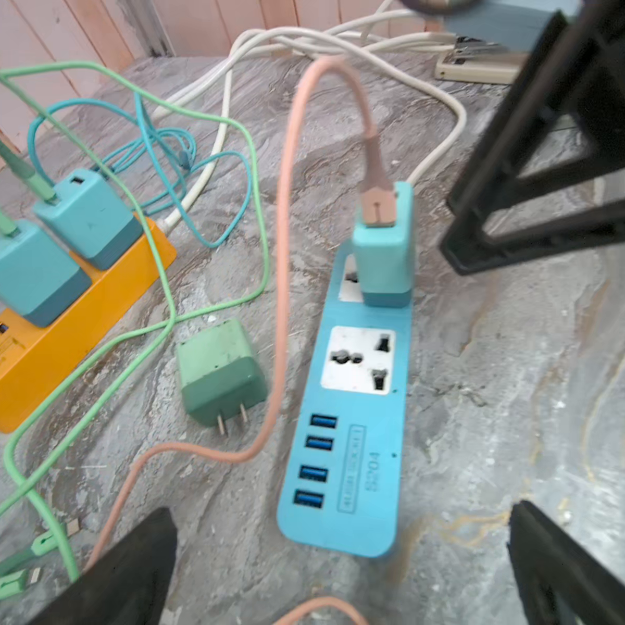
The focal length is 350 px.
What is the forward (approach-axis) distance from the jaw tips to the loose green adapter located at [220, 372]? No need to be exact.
9 cm
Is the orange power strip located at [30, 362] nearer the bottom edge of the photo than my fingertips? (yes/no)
no
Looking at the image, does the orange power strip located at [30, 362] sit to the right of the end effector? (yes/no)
no
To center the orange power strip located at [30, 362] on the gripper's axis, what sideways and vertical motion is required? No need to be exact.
18 cm to the left, 3 cm down
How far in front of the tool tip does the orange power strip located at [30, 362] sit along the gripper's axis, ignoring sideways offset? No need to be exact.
11 cm
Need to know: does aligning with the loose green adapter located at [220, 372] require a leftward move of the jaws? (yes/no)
yes
